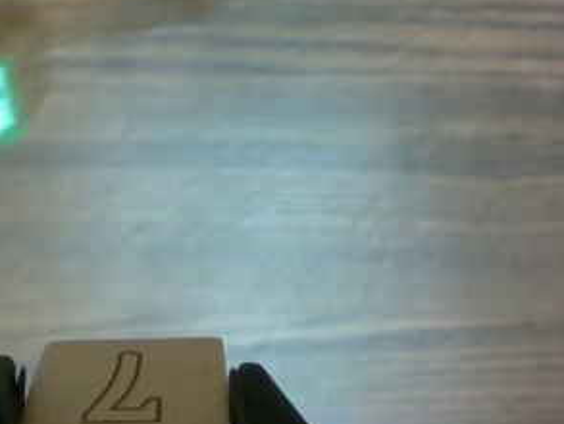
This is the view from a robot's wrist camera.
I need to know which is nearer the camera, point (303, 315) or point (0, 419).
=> Point (0, 419)
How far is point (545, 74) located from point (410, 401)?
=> 16.9 cm
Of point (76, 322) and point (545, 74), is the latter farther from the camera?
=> No
